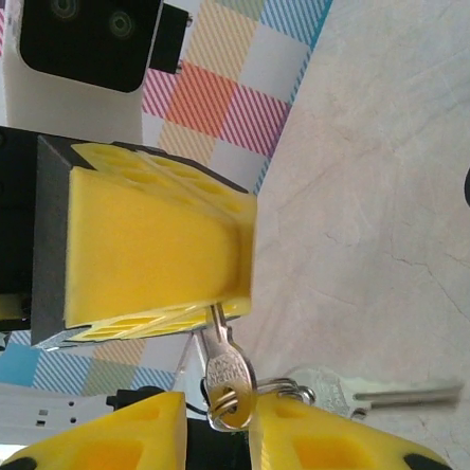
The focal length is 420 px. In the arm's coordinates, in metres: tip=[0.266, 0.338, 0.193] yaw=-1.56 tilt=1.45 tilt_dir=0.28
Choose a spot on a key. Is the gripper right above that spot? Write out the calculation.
Key: at (227, 371)
Going straight down, the gripper lands: right of the image
Error right in the image ≈ 0.014 m (measured parallel to the ground, though from here the point appears left of the landing spot)
Error up in the image ≈ 0.001 m
Image right, in the arm's axes = (cos(yaw), sin(yaw)) = (cos(-1.56), sin(-1.56)) = (0.011, -1.000)
Image up, in the arm's axes = (-sin(yaw), cos(yaw)) = (1.000, 0.011)
Move = error right × image right + error up × image up = 0.014 × (0.011, -1.000) + 0.001 × (1.000, 0.011) = (0.001, -0.014) m
Target = tip + move = (0.266, 0.338) + (0.001, -0.014) = (0.267, 0.324) m
Distance to move = √(0.001² + (-0.014)²) = 0.014 m
Lined up (within 0.02 m)? 0.014 < 0.02, so yes
